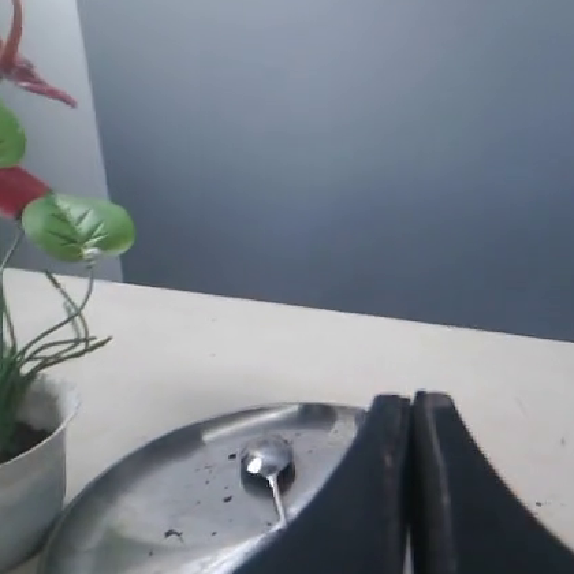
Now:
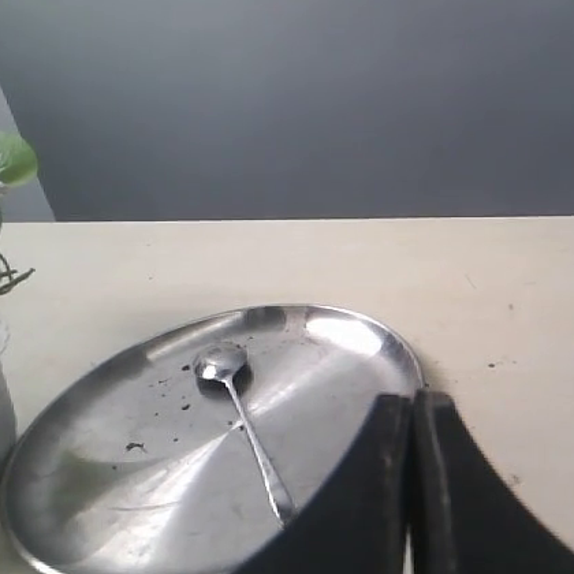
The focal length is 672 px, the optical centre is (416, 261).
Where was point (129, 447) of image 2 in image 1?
[167, 534]
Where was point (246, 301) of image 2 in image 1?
[299, 394]
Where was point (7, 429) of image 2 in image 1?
[57, 497]
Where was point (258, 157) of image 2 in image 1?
[325, 246]
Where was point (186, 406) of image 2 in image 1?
[228, 498]
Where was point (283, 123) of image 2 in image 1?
[354, 218]
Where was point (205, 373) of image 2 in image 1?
[251, 466]
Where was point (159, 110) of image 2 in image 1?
[240, 190]
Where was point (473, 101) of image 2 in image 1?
[540, 221]
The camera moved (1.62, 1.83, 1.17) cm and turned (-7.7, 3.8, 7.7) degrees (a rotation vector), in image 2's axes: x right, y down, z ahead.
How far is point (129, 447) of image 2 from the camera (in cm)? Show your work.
Match in image 1: (167, 534)
Lens distortion: small
With the camera's turn undone = (167, 534) rotated by (7.7, -3.8, -7.7) degrees = (161, 472)
Disparity in x = 161 - 129 = 32 px
Pixels from centre = 161 - 416 = -255 px
Depth = (focal length · move right - pixels from centre · move ahead) / disparity = (672 · 1.62 - (-255) · 1.17) / 32 = (1088.64 - (-298.35)) / 32 = 1386.99 / 32 = 43.3 cm
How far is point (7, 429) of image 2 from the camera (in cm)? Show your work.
Match in image 1: (57, 497)
Lens distortion: small
With the camera's turn undone = (57, 497) rotated by (7.7, -3.8, -7.7) degrees = (44, 454)
Disparity in x = 44 - 7 = 37 px
Pixels from centre = 44 - 416 = -372 px
Depth = (focal length · move right - pixels from centre · move ahead) / disparity = (672 · 1.62 - (-372) · 1.17) / 37 = (1088.64 - (-435.24)) / 37 = 1523.88 / 37 = 41.2 cm
